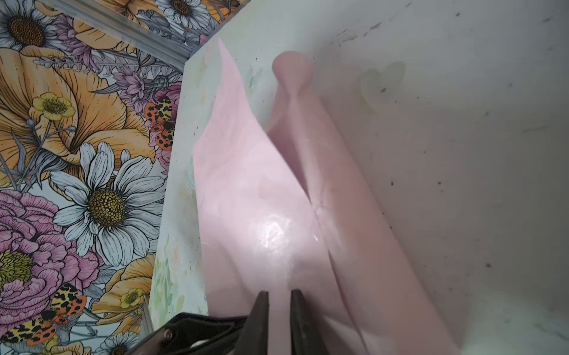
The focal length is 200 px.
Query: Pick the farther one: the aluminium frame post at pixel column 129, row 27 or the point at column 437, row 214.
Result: The aluminium frame post at pixel column 129, row 27
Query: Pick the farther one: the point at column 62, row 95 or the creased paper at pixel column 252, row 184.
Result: The point at column 62, row 95
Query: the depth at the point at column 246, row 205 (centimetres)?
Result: 11.4 centimetres
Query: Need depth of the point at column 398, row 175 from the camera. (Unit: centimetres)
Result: 13.7 centimetres
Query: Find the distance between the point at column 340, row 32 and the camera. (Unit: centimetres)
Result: 18.5 centimetres
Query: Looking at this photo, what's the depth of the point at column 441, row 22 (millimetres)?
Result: 128 millimetres
